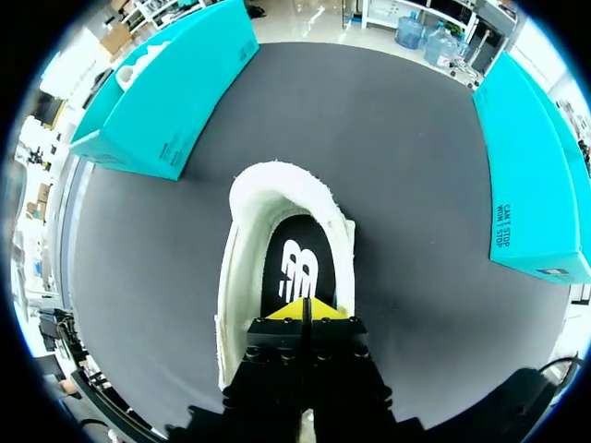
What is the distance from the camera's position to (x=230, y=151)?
8.23 inches

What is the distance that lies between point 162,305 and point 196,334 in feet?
0.217

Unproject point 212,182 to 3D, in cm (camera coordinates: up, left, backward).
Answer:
(5.3, 11.2, -20.5)

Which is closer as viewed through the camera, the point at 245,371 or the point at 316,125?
the point at 245,371

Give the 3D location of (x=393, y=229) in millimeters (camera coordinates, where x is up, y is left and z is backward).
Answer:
(-2, -84, -178)

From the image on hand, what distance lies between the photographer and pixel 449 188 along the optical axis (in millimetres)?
178

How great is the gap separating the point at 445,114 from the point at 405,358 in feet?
1.052

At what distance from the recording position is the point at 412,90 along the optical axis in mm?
202

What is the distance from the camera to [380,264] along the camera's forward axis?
0.175 m

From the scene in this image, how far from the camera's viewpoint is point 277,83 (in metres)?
0.222

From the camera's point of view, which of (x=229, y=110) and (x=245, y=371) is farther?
(x=229, y=110)

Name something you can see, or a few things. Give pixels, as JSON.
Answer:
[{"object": "black insole", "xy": [295, 266]}]

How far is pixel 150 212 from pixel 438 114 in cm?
43.3

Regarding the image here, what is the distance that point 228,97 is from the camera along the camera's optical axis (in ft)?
0.747

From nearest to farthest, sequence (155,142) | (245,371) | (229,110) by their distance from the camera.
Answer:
(245,371) → (155,142) → (229,110)

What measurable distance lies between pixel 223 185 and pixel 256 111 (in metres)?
0.109

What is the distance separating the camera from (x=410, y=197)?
181 mm

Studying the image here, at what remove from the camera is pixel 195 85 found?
0.167 metres
